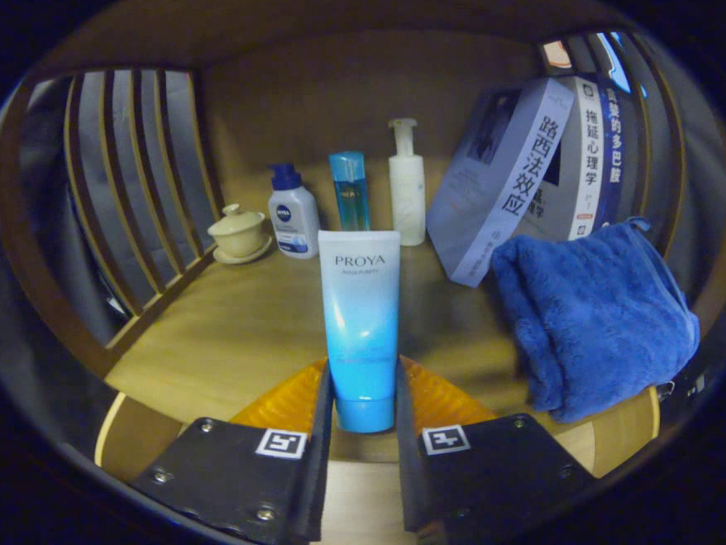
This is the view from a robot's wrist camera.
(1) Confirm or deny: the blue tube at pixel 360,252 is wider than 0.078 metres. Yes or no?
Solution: no
